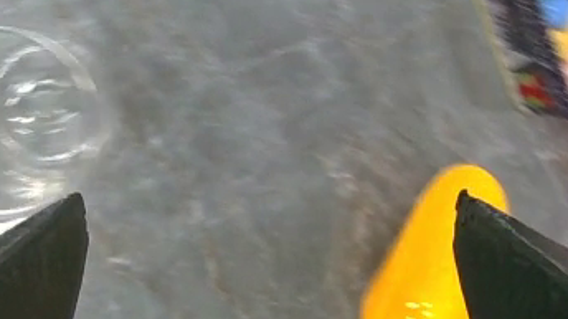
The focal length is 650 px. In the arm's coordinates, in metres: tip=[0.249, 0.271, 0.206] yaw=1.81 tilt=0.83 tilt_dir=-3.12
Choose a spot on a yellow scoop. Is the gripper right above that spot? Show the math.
Yellow scoop: pixel (415, 314)
Going straight down, the gripper lands at: (187, 145)
Error right in the image ≈ 0.120 m
Error up in the image ≈ -0.094 m
Image right, in the arm's axes = (cos(yaw), sin(yaw)) = (cos(1.81), sin(1.81)) = (-0.237, 0.972)
Image up, in the arm's axes = (-sin(yaw), cos(yaw)) = (-0.972, -0.237)
Move = error right × image right + error up × image up = 0.120 × (-0.237, 0.972) + (-0.094) × (-0.972, -0.237) = (0.063, 0.139) m
Goal = tip + move = (0.249, 0.271) + (0.063, 0.139) = (0.312, 0.410) m
Distance to move = √(0.063² + 0.139²) = 0.153 m
Lined up (within 0.02 m)? 0.153 ≥ 0.02, so no
